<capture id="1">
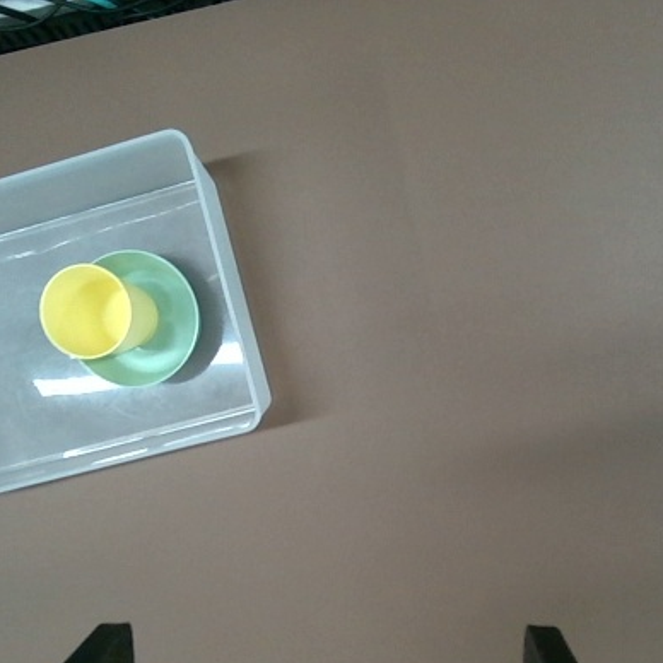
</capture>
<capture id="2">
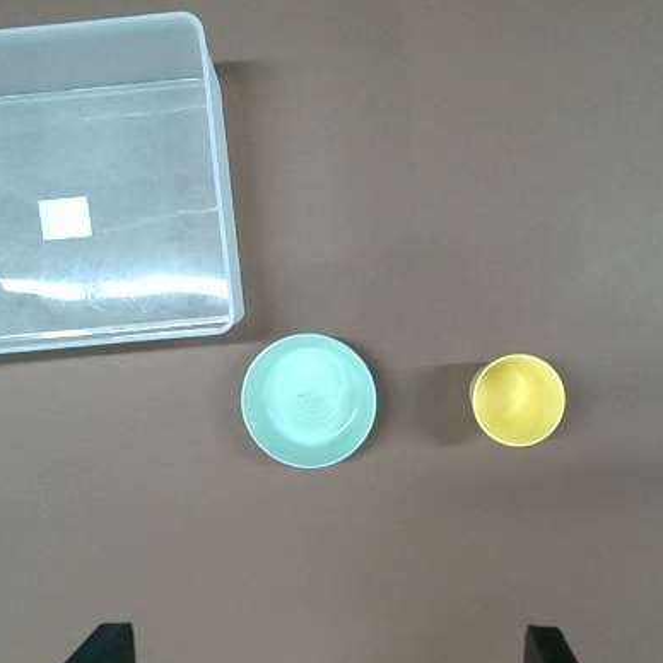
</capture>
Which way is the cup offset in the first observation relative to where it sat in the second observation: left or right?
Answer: left
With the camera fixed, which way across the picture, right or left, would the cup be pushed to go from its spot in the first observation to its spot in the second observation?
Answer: right
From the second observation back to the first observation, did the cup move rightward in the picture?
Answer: no
